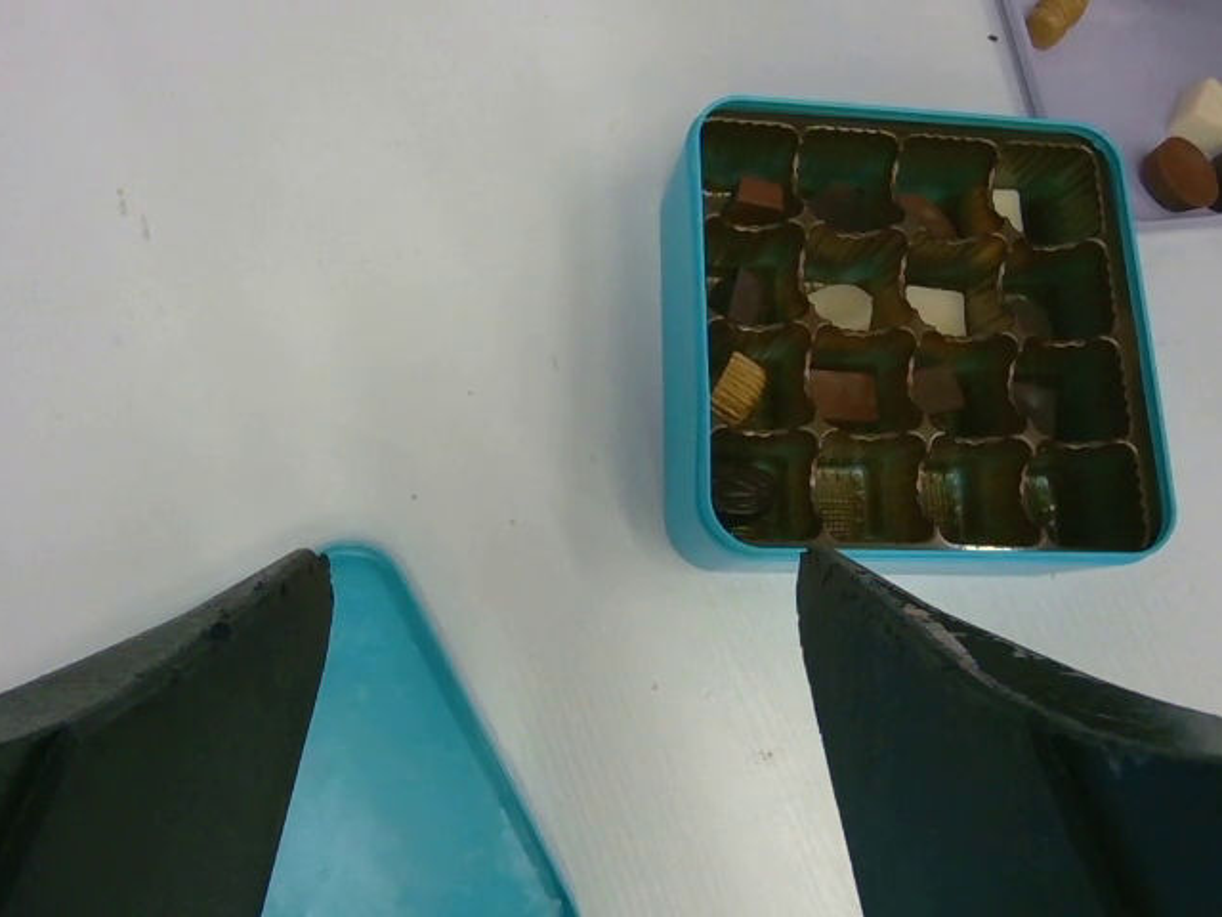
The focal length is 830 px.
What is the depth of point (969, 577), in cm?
35.4
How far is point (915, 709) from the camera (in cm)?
9.7
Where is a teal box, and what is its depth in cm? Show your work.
Pixel: (680, 325)
Opposite edges: (663, 335), (1152, 335)
Size in pixels = 1152 - 663 = 489 px
True size ≈ 19.2 cm
Depth = focal length × true size / size in pixels = 830 × 19.2 / 489 = 32.6 cm
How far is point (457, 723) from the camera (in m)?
0.320
